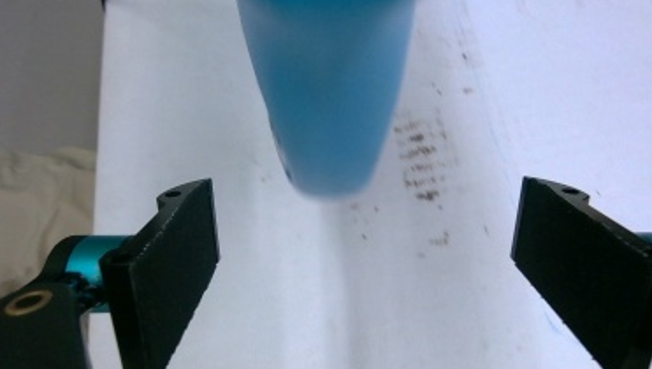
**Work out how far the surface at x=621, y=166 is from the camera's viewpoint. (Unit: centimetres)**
29.1 cm.

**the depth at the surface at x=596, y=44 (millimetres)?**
321 mm.

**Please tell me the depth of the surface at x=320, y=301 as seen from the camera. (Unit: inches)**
10.2 in.

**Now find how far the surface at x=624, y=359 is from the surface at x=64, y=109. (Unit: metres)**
1.189 m.

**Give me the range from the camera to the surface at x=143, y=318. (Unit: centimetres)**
6.6 cm.

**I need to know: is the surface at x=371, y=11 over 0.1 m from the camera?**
No.

